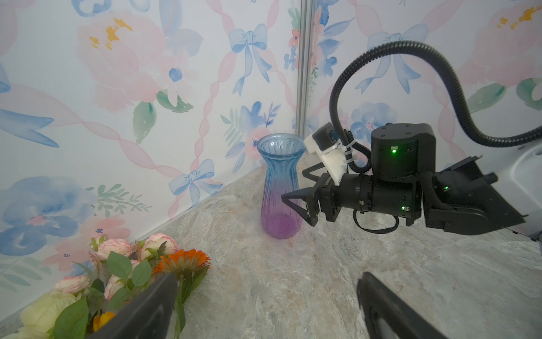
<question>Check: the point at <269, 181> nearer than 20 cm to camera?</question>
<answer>no</answer>
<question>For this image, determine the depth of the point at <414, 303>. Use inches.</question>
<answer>approx. 13.7 in</answer>
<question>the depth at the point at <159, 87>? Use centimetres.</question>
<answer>approx. 43.1 cm</answer>
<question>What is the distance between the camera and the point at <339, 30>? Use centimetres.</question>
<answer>approx. 61.2 cm</answer>
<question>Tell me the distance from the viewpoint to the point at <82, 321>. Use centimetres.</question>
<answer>approx. 28.3 cm</answer>
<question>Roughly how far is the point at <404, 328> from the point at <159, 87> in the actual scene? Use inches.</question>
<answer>approx. 20.6 in</answer>
